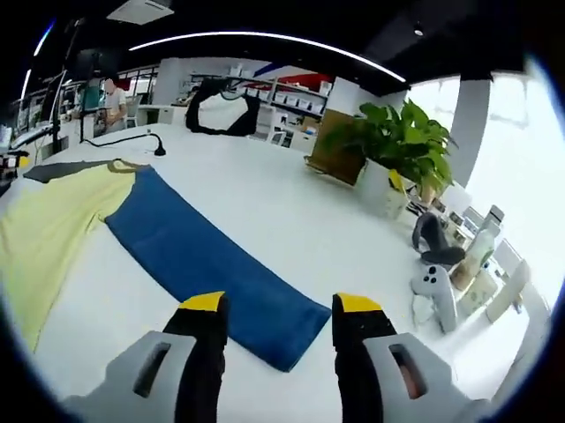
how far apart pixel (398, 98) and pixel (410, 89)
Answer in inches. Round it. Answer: Best guess: 20 in.
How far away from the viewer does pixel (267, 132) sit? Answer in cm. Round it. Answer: Maybe 234 cm.
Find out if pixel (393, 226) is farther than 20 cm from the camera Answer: yes
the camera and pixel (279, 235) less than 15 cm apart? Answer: no
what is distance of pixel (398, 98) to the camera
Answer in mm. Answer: Depth: 3057 mm.
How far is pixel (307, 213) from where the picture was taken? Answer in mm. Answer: Somewhere near 368 mm.
